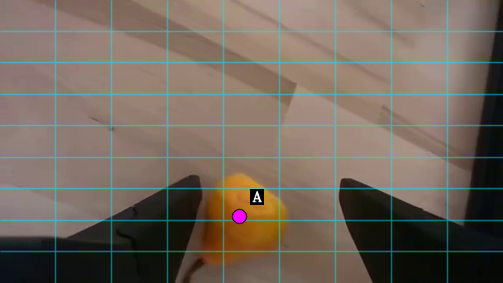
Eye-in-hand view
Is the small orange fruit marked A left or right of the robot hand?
My answer: left.
